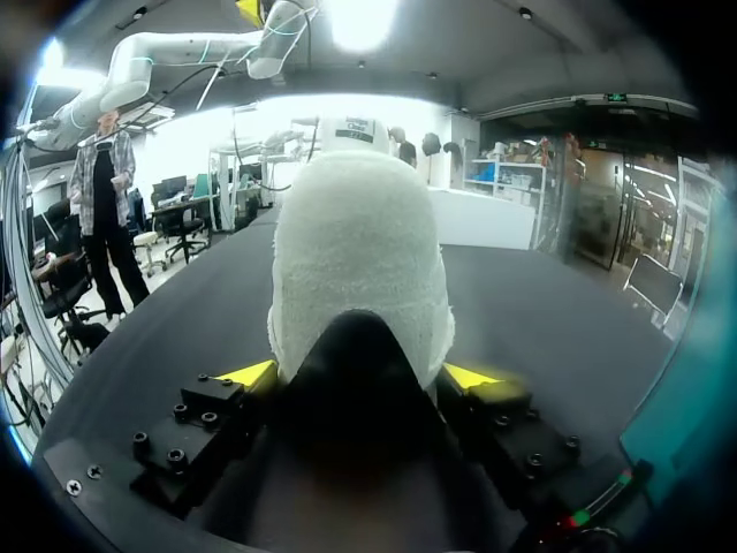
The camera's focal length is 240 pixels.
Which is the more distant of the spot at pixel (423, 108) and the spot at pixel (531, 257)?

spot at pixel (423, 108)

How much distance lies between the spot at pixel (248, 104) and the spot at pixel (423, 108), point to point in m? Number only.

3.357

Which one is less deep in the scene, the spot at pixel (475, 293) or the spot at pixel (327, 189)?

spot at pixel (327, 189)

